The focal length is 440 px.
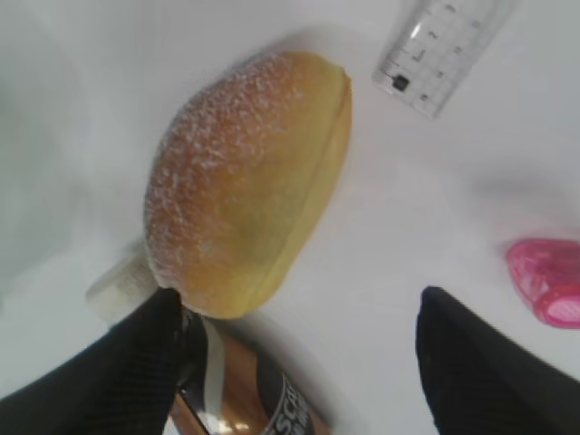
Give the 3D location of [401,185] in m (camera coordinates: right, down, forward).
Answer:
(0.048, -0.007, 0.192)

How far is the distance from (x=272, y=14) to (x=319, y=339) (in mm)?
162

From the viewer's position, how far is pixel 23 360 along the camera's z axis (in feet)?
0.97

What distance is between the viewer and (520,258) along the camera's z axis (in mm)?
185

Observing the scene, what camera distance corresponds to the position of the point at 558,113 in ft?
0.55

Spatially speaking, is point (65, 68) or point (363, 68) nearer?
point (363, 68)

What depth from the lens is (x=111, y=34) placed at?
18.6 centimetres

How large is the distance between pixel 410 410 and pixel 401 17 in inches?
8.05

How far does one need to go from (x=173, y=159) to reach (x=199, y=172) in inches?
0.42

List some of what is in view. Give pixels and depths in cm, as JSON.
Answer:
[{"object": "bread", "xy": [246, 181], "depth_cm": 13.8}, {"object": "coffee", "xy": [246, 391], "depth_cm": 21.1}]

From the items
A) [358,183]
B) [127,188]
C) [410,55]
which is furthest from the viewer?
[127,188]

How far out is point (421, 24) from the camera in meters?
0.16

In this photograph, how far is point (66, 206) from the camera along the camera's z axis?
231 millimetres

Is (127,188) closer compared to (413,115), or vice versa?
(413,115)

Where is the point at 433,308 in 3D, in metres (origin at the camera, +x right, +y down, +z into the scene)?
(0.033, 0.025, 0.104)

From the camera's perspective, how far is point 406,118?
0.18 metres

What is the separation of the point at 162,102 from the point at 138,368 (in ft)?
0.43

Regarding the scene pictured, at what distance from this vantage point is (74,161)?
0.22m
